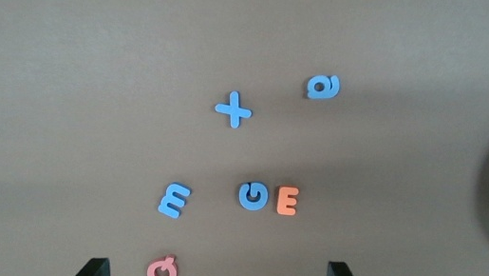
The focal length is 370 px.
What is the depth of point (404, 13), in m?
0.39
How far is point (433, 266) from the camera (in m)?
0.44
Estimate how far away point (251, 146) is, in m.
0.41
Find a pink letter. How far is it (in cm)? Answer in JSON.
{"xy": [162, 272], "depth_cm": 42.2}
